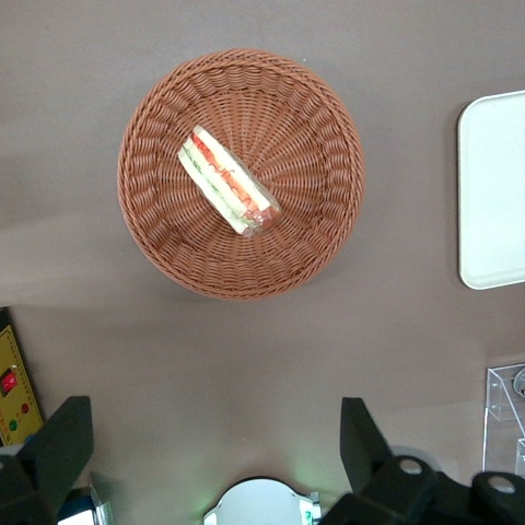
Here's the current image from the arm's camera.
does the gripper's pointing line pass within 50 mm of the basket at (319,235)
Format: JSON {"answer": false}
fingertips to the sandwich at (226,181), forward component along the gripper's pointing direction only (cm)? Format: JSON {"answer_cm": 31.5}
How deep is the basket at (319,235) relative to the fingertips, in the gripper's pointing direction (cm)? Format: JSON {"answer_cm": 39.6}
